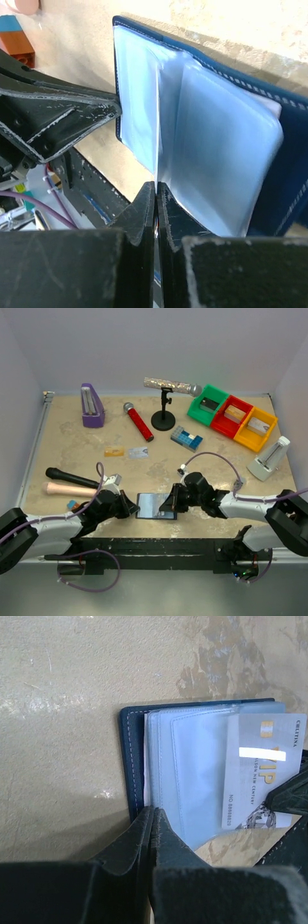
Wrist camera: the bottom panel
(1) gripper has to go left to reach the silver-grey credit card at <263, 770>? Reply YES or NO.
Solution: NO
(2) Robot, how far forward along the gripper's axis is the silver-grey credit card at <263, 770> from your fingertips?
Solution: Around 3.7 centimeters to go.
